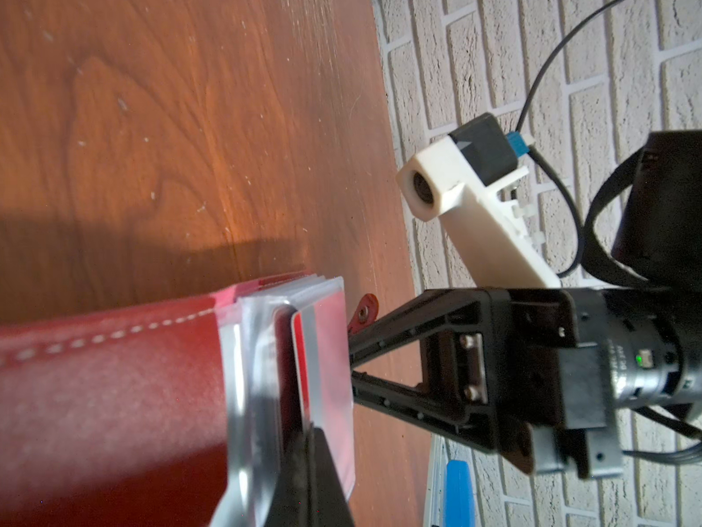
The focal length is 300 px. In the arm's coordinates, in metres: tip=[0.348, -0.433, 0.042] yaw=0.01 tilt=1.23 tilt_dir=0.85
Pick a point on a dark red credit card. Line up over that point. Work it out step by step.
Dark red credit card: pixel (299, 349)
Where the gripper would land: (239, 437)
Offset right in the picture ~ -0.007 m (as if seen from straight overhead; perspective puts the point's pixel right of the landing spot)
Offset up in the picture ~ 0.026 m
Picture right, in the arm's axes = (cos(yaw), sin(yaw)) = (cos(0.01), sin(0.01)) = (1.000, 0.010)
Picture up, in the arm's axes = (-sin(yaw), cos(yaw)) = (-0.010, 1.000)
Move = offset right * picture right + offset up * picture up = -0.007 * (1.000, 0.010) + 0.026 * (-0.010, 1.000) = (-0.007, 0.026) m
New position = tip + move = (0.348, -0.433) + (-0.007, 0.026) = (0.341, -0.407) m
Length of the move = sqrt((-0.007)**2 + 0.026**2) = 0.027 m
Lined up already (within 0.02 m)? 0.027 >= 0.02, so no
